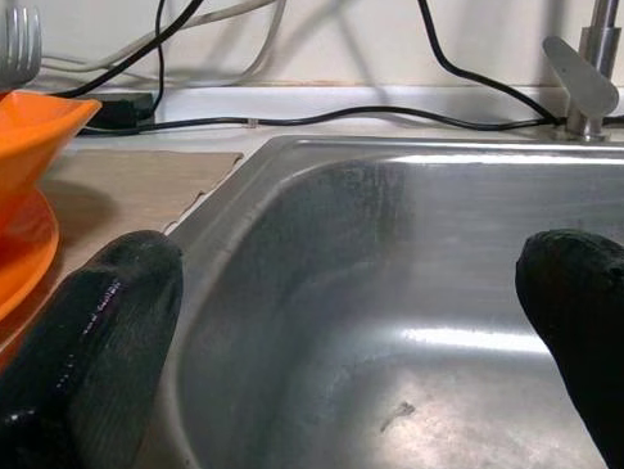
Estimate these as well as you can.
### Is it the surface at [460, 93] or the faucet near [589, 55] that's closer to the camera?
faucet near [589, 55]

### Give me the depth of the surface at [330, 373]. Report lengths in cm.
40.1

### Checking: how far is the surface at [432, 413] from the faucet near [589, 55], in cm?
30.7

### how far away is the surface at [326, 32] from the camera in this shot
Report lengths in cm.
48.3

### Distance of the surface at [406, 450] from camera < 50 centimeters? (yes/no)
Yes.

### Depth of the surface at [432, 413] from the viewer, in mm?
392

